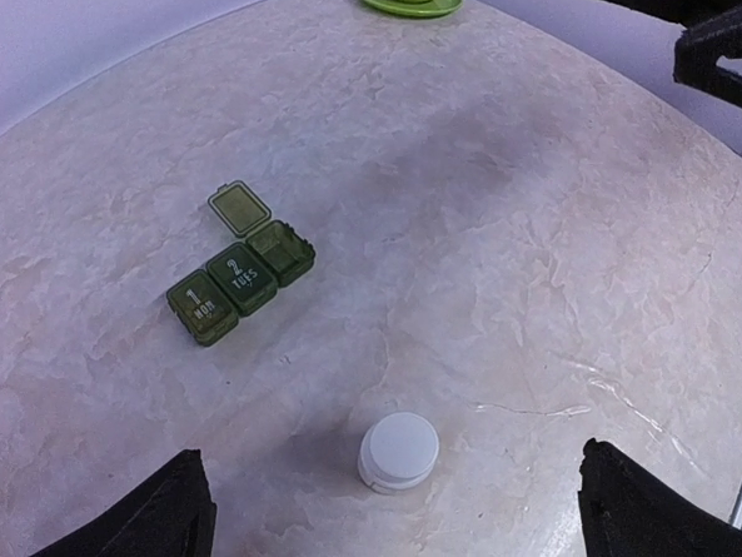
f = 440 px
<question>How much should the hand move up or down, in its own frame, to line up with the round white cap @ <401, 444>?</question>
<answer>Down by 5.4 centimeters.</answer>
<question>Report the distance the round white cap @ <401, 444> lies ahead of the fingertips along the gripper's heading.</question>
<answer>~5.5 centimeters.</answer>
